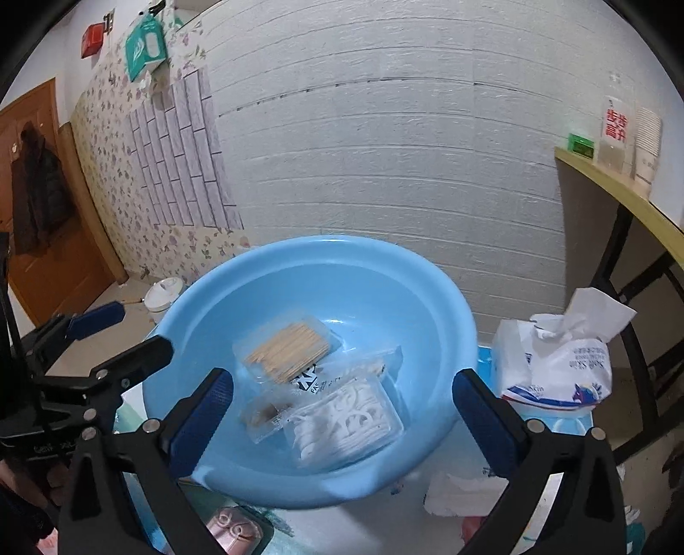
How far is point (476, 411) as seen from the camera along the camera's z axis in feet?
0.271

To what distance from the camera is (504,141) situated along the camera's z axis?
0.400 m

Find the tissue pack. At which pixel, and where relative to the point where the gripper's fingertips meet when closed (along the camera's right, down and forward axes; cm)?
(556,367), offset (18.9, 3.0, 3.9)

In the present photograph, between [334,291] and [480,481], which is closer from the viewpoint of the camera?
[480,481]

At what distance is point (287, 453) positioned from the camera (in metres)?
0.177

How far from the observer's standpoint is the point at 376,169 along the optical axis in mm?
560

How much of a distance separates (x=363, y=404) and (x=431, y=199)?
0.527 m

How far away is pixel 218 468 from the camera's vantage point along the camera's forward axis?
0.102 metres

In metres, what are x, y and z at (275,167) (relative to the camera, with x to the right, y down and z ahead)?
(-0.186, -0.347, 0.643)

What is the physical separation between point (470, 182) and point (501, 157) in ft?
0.312

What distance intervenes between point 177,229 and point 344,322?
3.530 ft

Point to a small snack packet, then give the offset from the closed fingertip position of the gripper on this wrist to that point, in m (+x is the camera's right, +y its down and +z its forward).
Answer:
(261, 416), offset (-0.072, 0.072, 0.074)

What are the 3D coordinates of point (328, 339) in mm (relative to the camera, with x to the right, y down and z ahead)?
(-15, 50, 279)

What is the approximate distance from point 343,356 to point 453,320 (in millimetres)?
130

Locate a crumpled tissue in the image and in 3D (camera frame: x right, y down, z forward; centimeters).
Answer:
(462,491), at (9.4, 15.6, 14.5)

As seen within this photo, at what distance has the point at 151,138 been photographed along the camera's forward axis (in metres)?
0.700

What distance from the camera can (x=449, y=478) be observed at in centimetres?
15.6

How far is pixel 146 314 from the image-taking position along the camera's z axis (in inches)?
48.30

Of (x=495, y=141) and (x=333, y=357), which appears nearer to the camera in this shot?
(x=333, y=357)

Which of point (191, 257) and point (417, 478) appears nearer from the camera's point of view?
point (417, 478)
